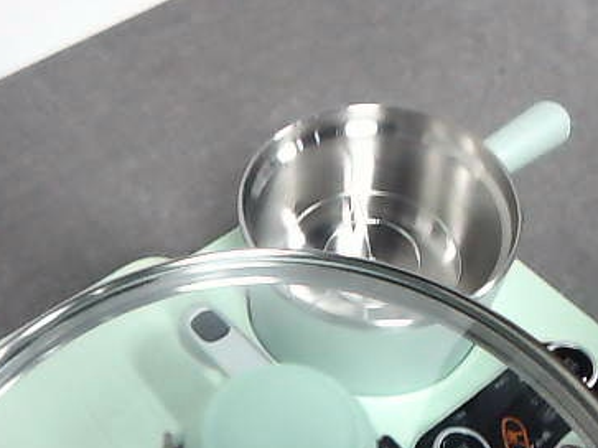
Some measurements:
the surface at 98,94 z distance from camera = 68.2cm
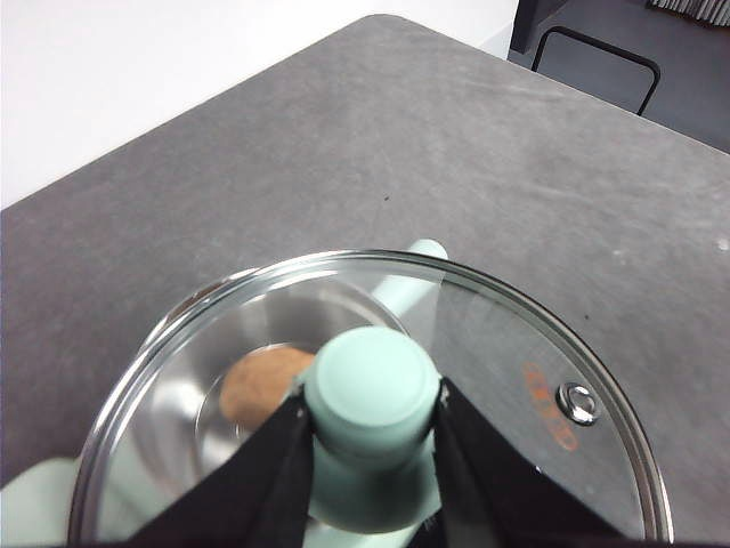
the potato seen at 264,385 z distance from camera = 16.7cm
